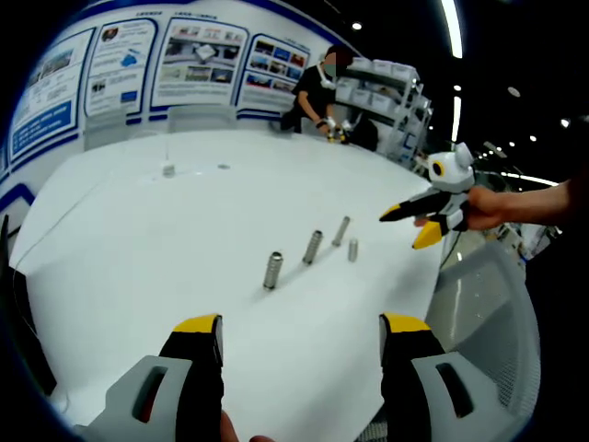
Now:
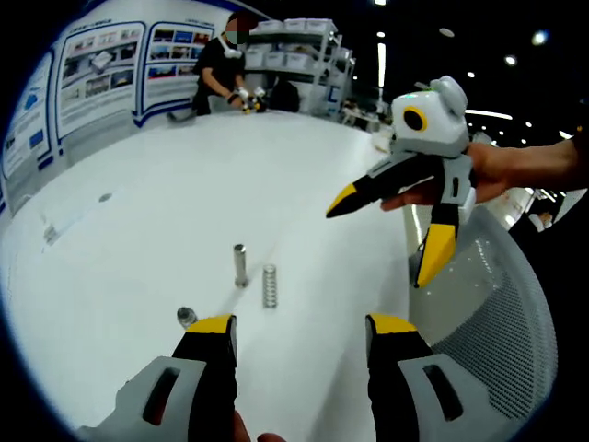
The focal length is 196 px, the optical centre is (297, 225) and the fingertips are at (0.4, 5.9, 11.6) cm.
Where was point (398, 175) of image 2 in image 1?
[427, 203]
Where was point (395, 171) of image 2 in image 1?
[425, 200]
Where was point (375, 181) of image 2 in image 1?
[412, 204]
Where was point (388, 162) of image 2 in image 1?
[423, 194]
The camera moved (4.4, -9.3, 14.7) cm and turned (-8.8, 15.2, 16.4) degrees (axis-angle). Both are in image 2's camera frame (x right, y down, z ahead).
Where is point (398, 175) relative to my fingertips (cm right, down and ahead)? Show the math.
In image 1: (427, 203)
Lens distortion: too large to triangulate
Depth by eye ~ 19.1 cm
Right of the camera ~ 11.2 cm
Down from the camera ~ -5.5 cm
From the fingertips = (right, down, depth) - fingertips = (11.2, -5.5, 19.1) - (0.4, 5.9, 11.6) = (10.8, -11.4, 7.5) cm
Would the fingertips close on that exact spot? no
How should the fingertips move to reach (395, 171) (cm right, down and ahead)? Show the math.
In image 1: (425, 200)
Lens distortion: too large to triangulate
Depth by eye ~ 19.2 cm
Right of the camera ~ 10.8 cm
Down from the camera ~ -5.9 cm
From the fingertips = (right, down, depth) - fingertips = (10.8, -5.9, 19.2) - (0.4, 5.9, 11.6) = (10.4, -11.8, 7.6) cm
Would the fingertips close on that exact spot? no
